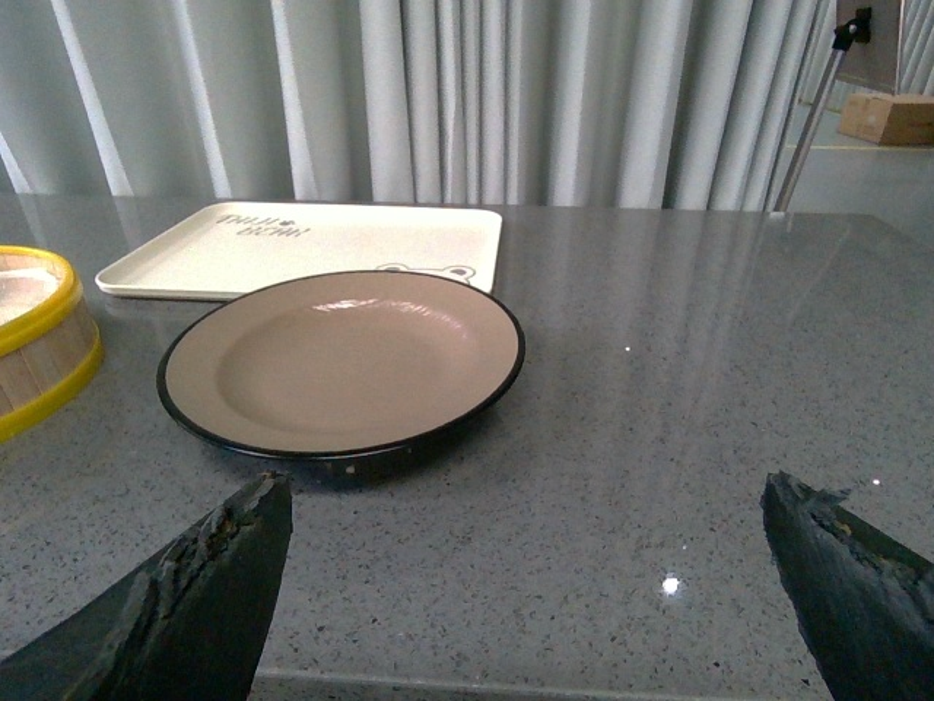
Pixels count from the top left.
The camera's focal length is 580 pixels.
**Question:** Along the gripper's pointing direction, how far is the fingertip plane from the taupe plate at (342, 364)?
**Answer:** 10.7 in.

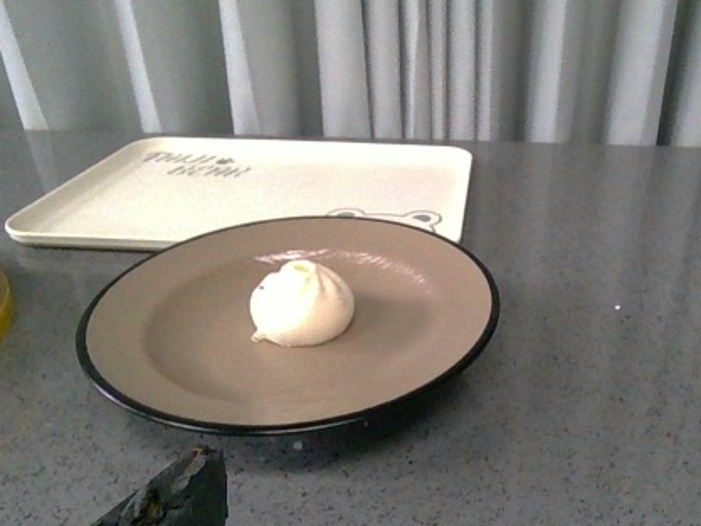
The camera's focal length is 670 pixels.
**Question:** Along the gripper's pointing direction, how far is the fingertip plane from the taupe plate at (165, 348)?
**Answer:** 8.9 in.

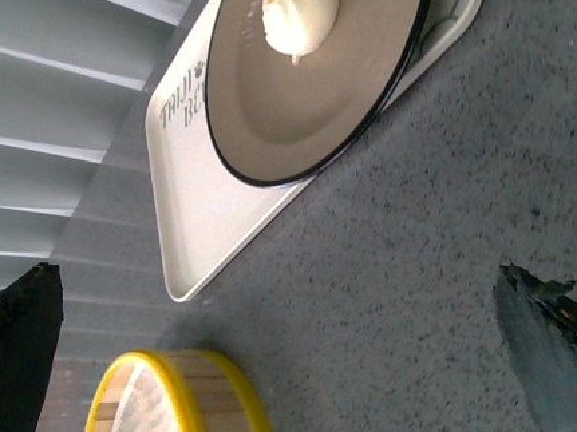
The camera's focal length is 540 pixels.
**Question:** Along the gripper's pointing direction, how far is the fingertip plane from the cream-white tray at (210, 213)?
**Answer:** 12.4 in.

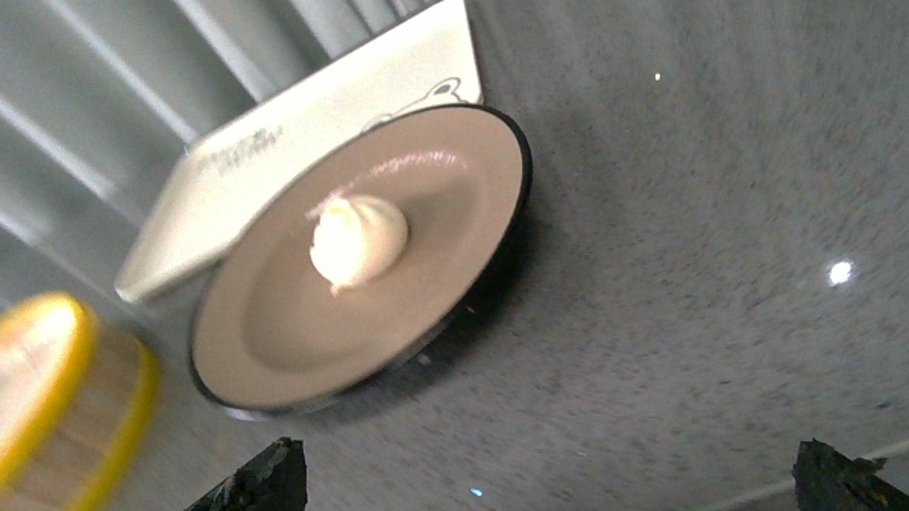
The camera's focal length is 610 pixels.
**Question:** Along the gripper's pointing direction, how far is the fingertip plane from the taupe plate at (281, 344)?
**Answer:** 8.3 in.

